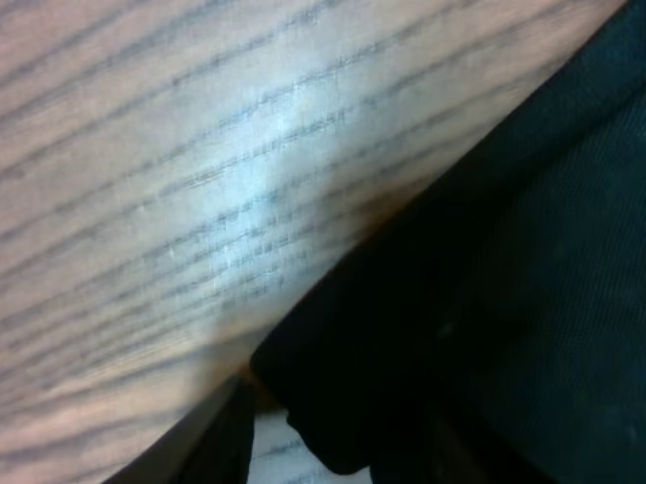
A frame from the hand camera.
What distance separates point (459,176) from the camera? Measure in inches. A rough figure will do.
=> 4 in or so.
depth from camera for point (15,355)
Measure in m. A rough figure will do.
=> About 0.10 m from the camera.
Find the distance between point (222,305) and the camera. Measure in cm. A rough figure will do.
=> I'd estimate 10 cm.
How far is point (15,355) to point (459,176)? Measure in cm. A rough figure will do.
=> 11 cm or so.
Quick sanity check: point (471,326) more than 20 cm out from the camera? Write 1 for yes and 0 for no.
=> 0
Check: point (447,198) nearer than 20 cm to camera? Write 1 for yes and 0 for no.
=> 1
